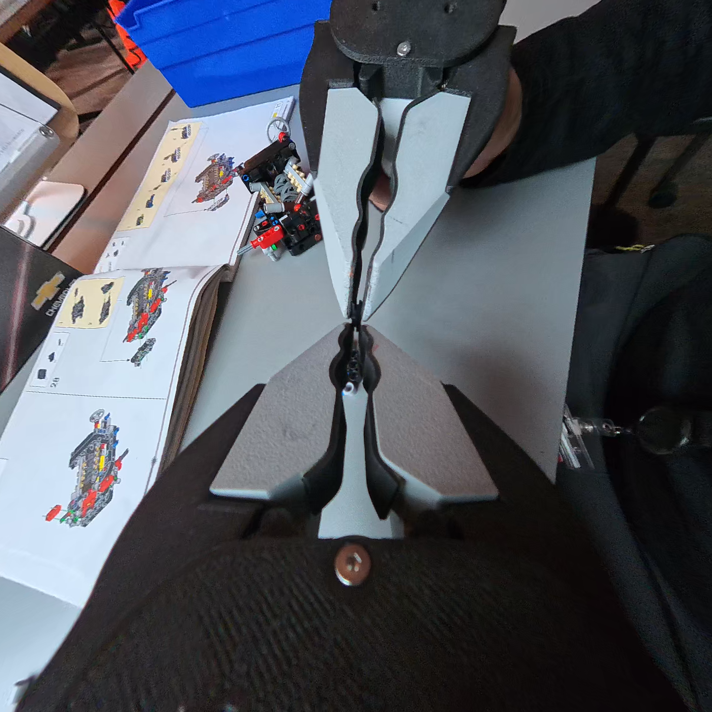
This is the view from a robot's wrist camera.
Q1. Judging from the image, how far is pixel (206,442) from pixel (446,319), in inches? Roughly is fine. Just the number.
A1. 7

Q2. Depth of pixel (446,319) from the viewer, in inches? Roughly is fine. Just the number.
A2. 8

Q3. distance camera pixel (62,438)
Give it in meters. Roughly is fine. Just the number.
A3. 0.25

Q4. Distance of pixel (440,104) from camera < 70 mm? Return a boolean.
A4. false

